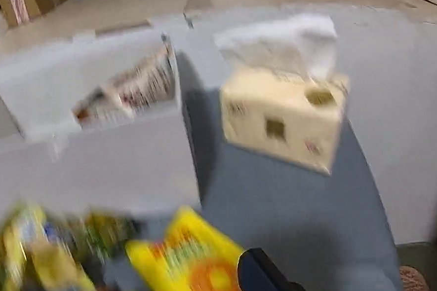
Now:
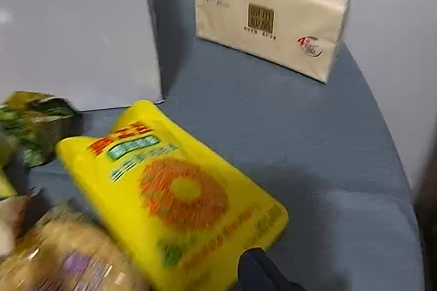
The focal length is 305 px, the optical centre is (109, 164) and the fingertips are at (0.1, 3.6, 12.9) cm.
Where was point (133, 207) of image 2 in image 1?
out of view
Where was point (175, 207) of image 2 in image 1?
out of view
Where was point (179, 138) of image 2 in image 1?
[216, 242]
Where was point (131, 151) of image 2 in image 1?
[181, 256]
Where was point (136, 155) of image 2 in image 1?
[185, 259]
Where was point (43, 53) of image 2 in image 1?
[109, 178]
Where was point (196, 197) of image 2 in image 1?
[228, 285]
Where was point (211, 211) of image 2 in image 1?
out of view
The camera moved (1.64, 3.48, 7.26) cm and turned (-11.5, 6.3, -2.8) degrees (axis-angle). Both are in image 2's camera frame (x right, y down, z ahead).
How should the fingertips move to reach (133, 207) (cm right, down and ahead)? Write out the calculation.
Same point in image 1: out of view, so can't triangulate
Depth: about 14.8 cm
Right of the camera = (x - centre x) * depth / focal length = (133 - 109) * 14.8 / 305 = 1.2 cm
Down from the camera = (y - centre y) * depth / focal length = (207 - 164) * 14.8 / 305 = 2.1 cm
From the fingertips = (right, down, depth) - fingertips = (1.2, 2.1, 14.8) - (0.1, 3.6, 12.9) = (1.1, -1.5, 1.9) cm
Would the fingertips close on that exact spot? no
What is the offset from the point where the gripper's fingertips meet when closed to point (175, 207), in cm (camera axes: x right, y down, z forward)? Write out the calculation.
Same point in image 1: out of view, so can't triangulate
Depth: about 14.7 cm
Right of the camera = (x - centre x) * depth / focal length = (175 - 109) * 14.7 / 305 = 3.2 cm
Down from the camera = (y - centre y) * depth / focal length = (207 - 164) * 14.7 / 305 = 2.1 cm
From the fingertips = (right, down, depth) - fingertips = (3.2, 2.1, 14.7) - (0.1, 3.6, 12.9) = (3.1, -1.5, 1.8) cm
Would the fingertips close on that exact spot? no
